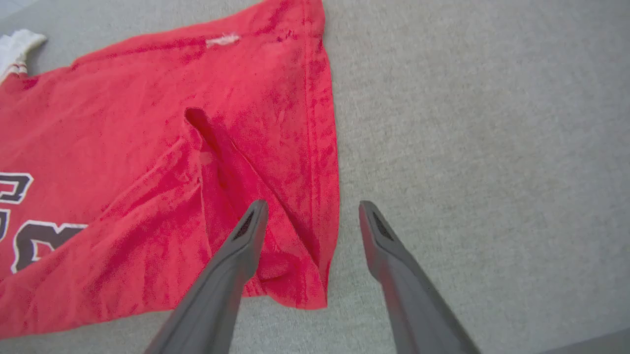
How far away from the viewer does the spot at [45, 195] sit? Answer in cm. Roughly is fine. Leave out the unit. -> 17
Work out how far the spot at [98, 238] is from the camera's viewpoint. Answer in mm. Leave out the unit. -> 145
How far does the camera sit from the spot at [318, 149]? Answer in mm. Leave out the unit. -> 150
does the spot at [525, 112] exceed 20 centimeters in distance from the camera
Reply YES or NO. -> NO
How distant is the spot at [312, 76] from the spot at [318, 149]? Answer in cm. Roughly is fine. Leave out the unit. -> 5
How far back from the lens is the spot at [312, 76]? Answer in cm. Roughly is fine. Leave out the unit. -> 16
